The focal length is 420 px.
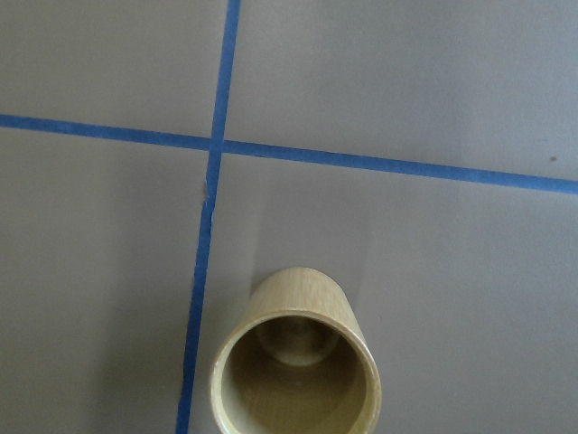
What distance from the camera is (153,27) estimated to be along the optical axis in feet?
1.069

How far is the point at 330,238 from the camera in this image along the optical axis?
32.6cm

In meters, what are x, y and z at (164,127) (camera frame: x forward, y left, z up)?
(0.327, 0.098, 0.069)

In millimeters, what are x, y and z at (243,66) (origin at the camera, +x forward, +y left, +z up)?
(325, 36, 116)

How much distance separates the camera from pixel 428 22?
320 millimetres

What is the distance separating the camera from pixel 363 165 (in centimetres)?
32.4

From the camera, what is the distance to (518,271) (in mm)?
323

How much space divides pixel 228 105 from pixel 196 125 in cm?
3.0

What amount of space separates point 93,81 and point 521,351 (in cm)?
39.5

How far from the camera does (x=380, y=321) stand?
32.6 centimetres

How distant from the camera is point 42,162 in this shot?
1.083 feet

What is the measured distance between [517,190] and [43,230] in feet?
1.222

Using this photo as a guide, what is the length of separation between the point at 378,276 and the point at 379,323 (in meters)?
0.037

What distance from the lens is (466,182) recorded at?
12.68 inches

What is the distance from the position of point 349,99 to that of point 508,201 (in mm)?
146

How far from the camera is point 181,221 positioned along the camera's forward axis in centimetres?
32.8

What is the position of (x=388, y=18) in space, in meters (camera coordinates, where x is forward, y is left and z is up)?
(0.321, -0.076, 0.152)

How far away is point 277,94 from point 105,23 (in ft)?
0.482
